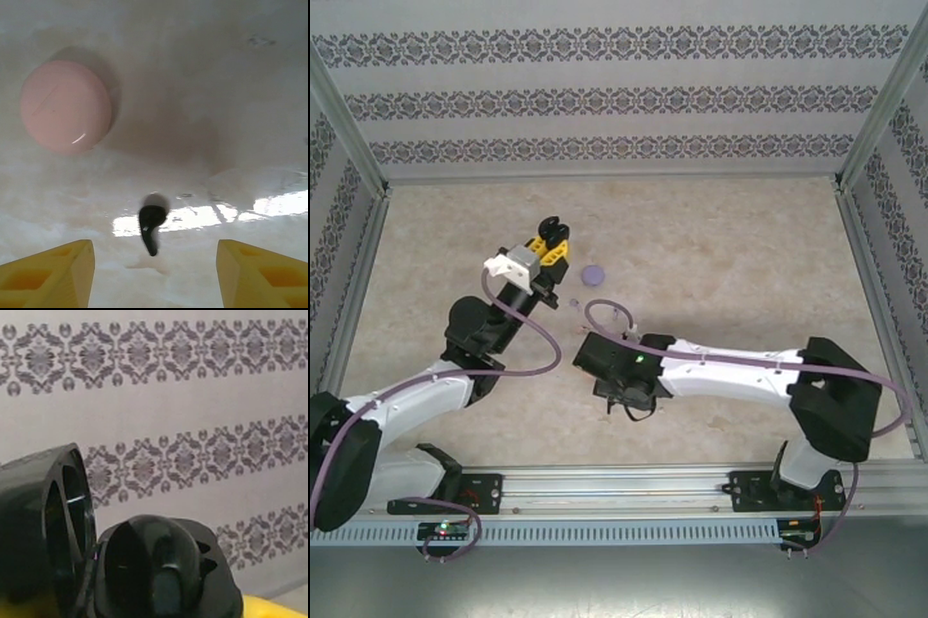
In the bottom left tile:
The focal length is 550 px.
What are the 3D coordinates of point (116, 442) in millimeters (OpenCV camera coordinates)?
(-42, -25, 626)

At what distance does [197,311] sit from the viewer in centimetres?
65.6

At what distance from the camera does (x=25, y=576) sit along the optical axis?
6.6 centimetres

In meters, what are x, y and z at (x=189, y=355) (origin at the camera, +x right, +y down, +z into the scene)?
(0.043, -0.132, 0.660)

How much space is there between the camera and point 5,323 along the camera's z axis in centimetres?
53.2

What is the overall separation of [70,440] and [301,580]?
17.34 inches

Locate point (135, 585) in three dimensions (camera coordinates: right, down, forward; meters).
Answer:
(-0.002, 0.016, 0.074)

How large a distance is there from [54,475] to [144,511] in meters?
0.587

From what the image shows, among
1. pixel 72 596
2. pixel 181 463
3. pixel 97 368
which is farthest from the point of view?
pixel 181 463

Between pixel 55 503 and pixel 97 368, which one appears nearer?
pixel 55 503

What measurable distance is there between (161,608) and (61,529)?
1.9 centimetres

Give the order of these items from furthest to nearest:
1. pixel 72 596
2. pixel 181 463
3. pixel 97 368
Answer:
1. pixel 181 463
2. pixel 97 368
3. pixel 72 596

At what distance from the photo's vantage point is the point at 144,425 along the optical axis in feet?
2.108

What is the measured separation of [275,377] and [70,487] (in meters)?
0.687

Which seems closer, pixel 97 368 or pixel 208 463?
pixel 97 368

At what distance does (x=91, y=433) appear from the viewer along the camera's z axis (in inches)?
23.83

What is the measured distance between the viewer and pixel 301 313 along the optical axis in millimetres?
753

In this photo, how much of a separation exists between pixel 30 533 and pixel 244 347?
26.46 inches

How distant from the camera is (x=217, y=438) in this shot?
0.705 m

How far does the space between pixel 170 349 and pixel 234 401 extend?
122 mm

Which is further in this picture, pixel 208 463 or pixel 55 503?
pixel 208 463

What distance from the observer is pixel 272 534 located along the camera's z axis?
0.792 metres

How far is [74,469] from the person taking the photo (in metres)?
0.094
